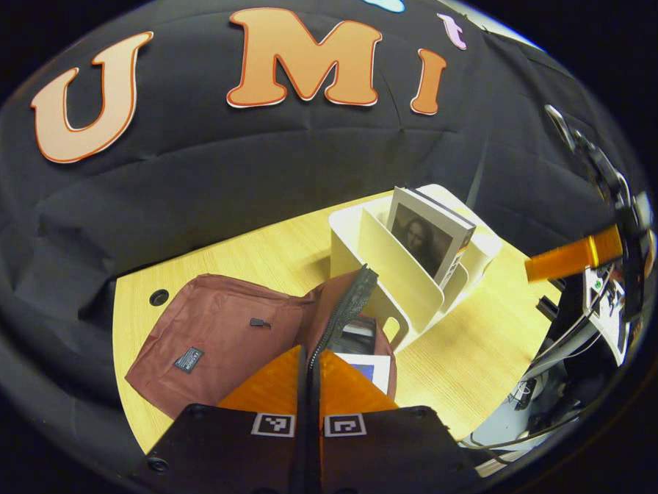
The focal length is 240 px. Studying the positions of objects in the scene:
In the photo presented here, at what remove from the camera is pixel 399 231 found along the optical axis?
0.433m

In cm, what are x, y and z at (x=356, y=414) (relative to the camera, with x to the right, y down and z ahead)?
(1.2, 6.8, 6.4)

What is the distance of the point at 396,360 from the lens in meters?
0.360

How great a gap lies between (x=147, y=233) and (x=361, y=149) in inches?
24.67

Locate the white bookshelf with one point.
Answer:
(399, 281)

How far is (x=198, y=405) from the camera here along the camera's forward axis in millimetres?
59

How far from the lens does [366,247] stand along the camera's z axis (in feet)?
1.587

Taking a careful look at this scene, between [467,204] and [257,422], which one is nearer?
[257,422]

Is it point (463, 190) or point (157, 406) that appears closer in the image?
point (157, 406)

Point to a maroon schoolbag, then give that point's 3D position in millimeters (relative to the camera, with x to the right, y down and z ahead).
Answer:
(216,340), at (-165, 159, 295)

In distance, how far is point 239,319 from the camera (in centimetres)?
33.0

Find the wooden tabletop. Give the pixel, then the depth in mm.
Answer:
[479,355], 353 mm

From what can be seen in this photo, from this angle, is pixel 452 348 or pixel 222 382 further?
pixel 452 348

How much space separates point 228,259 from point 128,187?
32.5 cm

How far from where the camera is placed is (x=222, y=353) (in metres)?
0.282

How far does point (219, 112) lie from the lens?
34.9 centimetres

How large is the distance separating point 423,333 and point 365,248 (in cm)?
23.1

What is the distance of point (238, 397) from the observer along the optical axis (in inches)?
2.96

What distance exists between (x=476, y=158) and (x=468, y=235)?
104.0cm

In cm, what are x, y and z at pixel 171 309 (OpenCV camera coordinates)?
(-24.9, 11.3, 30.1)
